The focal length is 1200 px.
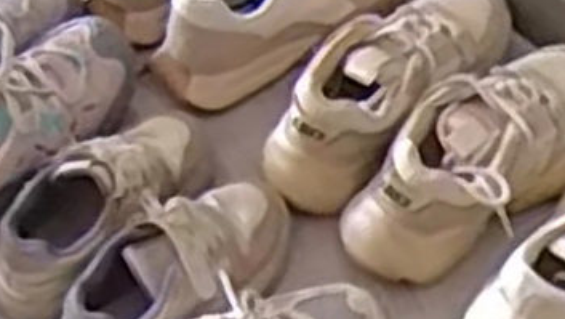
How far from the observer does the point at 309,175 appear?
941mm

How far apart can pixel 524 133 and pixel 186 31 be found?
28.3 cm

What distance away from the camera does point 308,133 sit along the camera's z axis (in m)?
0.93

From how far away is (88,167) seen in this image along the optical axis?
34.27 inches

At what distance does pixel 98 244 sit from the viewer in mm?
869

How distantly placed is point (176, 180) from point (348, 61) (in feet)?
0.53

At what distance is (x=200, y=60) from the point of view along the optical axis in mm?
1018

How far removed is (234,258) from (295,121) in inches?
4.64

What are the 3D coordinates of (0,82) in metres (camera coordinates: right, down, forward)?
(-0.214, -0.059, 0.898)

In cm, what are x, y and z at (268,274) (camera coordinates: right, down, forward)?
(-1.1, 9.0, 93.5)

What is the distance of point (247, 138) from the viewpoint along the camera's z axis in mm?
1053

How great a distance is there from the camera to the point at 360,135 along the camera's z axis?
3.034 feet

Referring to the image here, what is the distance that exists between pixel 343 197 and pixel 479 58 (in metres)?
0.16

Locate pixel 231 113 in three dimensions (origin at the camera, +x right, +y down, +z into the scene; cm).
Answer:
(-4.5, -4.0, 104.4)

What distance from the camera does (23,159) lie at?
2.988ft

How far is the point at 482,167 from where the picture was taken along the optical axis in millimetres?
901

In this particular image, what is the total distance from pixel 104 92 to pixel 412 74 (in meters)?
0.24

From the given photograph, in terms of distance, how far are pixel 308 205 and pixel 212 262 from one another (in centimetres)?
11.9
